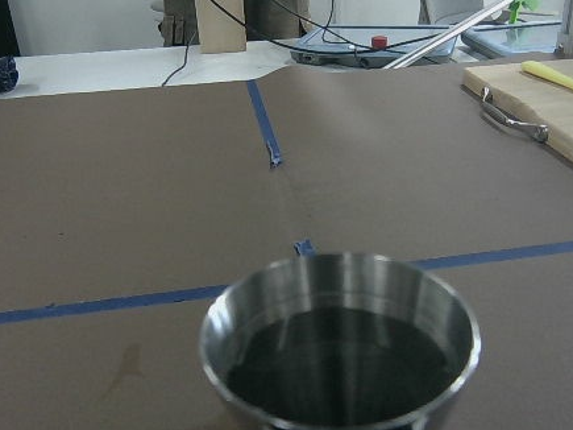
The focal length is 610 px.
how far the spot at pixel (24,338) from the spot at pixel (551,191)
(Unit: mm) Tell me briefly. -> ~329 mm
Quick check: how far is the spot at pixel (232,29) from the spot at pixel (149,148)? (Unit: mm) Tell me briefly. -> About 771 mm.
Now determine: the spot at pixel (24,338) or the spot at pixel (232,29), which is farther from the camera? Answer in a sentence. -> The spot at pixel (232,29) is deeper.
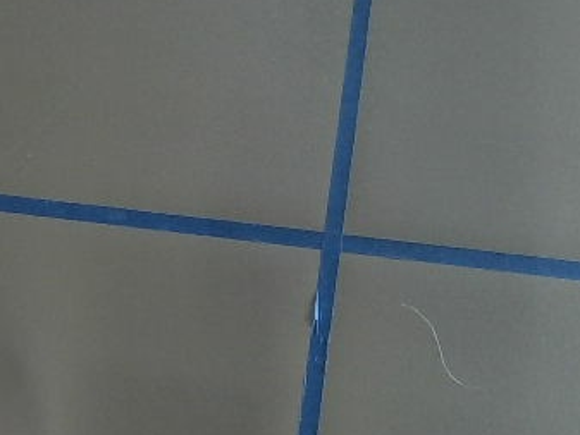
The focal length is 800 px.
how far the spot at pixel (228,224) from the spot at pixel (367,253)
(Unit: mm) Tell me briefly. -> ~79 mm
Quick check: how far is the spot at pixel (222,404) from the spot at pixel (579,76)? (Unit: mm) Tell me briefly. -> About 272 mm.
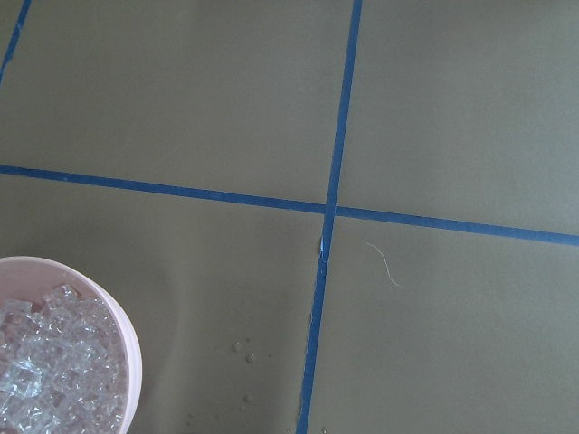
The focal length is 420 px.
how far the spot at pixel (415,98) from the spot at pixel (528,311)
(Unit: mm) Tell me briefly. -> ~246 mm
Quick check: how far is the spot at pixel (513,241) from the spot at pixel (274,207)? (Unit: mm) Tell me briefly. -> About 242 mm.
